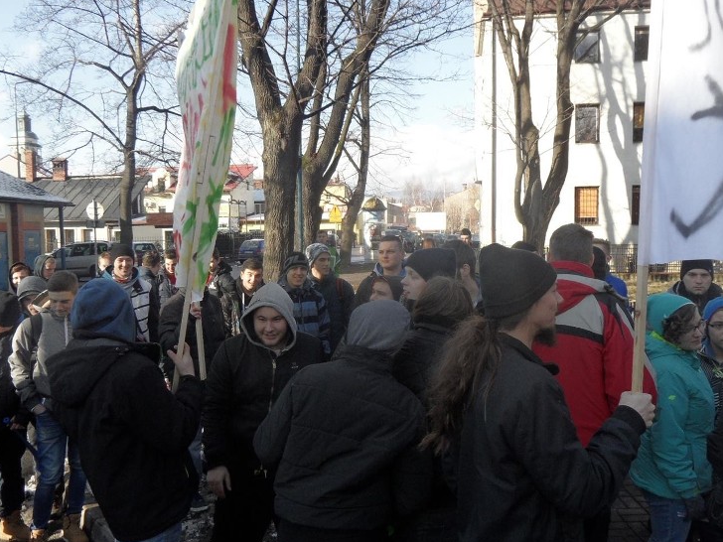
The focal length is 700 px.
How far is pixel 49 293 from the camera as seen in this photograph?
188 inches

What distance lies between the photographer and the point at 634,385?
2225mm

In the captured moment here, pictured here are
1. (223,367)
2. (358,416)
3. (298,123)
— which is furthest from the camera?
(298,123)

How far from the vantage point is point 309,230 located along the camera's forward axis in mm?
12396

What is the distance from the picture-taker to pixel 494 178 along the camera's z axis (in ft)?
73.3

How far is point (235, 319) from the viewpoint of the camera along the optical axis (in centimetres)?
637

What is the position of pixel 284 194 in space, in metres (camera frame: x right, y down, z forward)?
(-0.92, -0.92, 8.41)

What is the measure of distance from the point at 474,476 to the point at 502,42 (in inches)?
658

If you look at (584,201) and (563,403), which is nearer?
(563,403)

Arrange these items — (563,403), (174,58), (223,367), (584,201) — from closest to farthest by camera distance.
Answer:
(563,403)
(223,367)
(174,58)
(584,201)

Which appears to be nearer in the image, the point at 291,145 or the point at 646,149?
the point at 646,149

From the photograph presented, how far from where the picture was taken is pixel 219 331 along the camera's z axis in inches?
222

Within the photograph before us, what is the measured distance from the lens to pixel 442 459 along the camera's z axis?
2.51 m

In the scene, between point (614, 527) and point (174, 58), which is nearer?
point (614, 527)

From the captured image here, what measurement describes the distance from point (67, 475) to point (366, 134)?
15558 mm

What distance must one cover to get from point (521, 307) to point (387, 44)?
26.7ft

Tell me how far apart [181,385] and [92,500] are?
2849mm

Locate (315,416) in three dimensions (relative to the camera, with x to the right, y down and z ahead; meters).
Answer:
(-0.17, 0.55, 2.67)

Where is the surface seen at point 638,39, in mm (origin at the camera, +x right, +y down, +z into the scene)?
(12169, -10201, 30635)

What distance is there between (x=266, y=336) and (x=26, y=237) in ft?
93.6

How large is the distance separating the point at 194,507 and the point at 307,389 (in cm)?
298

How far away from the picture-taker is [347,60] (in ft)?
31.9

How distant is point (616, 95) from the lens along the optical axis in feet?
101
